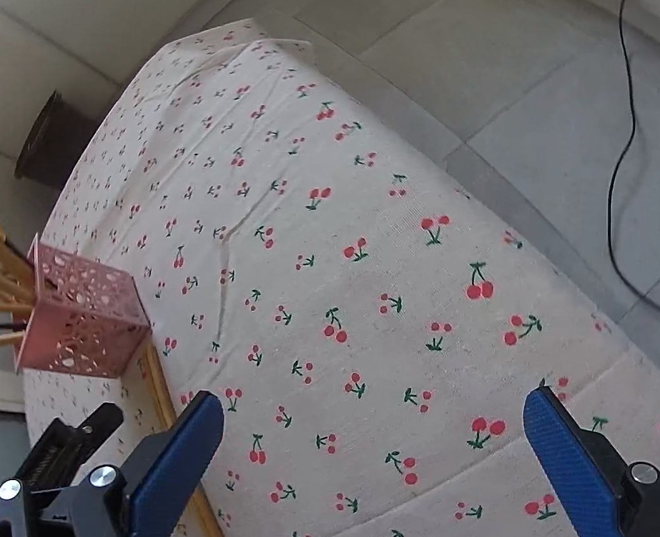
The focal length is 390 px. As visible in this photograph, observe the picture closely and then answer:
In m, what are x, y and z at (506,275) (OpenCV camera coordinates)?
(0.078, 0.002, 0.159)

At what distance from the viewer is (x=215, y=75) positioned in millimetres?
345

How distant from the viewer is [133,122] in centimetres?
40.3

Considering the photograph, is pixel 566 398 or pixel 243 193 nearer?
pixel 566 398

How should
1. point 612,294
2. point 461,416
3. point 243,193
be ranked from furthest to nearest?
point 612,294, point 243,193, point 461,416

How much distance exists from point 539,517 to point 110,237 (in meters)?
0.419

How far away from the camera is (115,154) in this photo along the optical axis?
0.402 metres

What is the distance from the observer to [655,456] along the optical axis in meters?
0.102

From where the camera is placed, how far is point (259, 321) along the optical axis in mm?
224

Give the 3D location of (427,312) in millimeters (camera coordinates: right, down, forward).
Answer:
(45, 20, 174)

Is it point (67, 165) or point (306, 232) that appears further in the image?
point (67, 165)

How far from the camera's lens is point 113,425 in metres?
0.208

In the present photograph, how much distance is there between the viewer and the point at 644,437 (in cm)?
10.8

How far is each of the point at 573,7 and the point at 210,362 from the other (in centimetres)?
71.6

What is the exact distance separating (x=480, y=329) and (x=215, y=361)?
16.3 cm

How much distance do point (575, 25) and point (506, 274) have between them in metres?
0.564

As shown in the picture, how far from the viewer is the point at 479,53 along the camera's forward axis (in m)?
0.499
